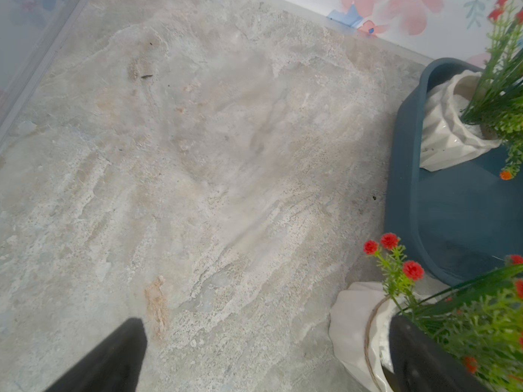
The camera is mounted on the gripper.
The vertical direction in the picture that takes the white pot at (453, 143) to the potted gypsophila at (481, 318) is down.
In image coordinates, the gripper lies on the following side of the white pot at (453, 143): left.
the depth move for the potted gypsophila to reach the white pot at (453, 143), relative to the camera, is farther
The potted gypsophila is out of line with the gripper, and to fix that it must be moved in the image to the left.
